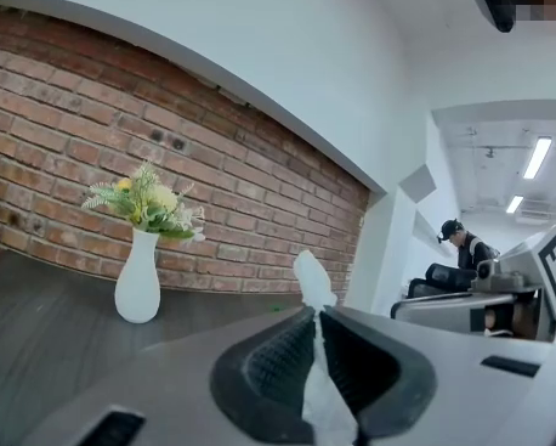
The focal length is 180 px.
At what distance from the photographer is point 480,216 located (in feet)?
10.013

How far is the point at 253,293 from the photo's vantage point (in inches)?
27.99

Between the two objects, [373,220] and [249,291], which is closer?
[249,291]

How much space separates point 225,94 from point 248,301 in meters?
0.721

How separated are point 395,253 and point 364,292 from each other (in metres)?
0.323

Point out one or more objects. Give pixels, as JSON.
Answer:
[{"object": "brick wall", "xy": [35, 141]}]

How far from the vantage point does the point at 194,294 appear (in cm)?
56.4

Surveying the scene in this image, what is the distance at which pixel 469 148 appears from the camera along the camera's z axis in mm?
1868

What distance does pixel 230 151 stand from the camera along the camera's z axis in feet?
1.995

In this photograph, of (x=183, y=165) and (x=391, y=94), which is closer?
(x=183, y=165)

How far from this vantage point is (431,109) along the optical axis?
0.872m

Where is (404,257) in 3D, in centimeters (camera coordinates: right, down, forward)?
(89.9, 25.2, 110.2)

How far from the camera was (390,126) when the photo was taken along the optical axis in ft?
3.036

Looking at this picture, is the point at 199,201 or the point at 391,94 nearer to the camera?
the point at 199,201

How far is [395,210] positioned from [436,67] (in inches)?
51.17

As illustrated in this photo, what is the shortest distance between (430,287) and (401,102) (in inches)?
52.40

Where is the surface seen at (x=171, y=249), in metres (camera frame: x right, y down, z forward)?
(-0.333, 0.082, 0.548)

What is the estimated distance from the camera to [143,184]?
32.0 centimetres
